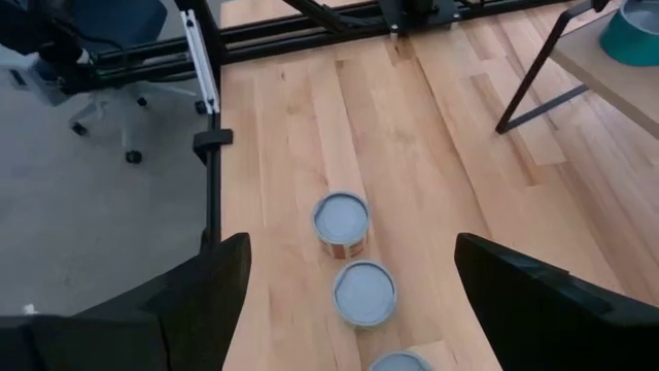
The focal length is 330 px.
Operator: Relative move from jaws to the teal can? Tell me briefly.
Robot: Should be 26.9 cm to the right, 8.0 cm up and 24.0 cm forward.
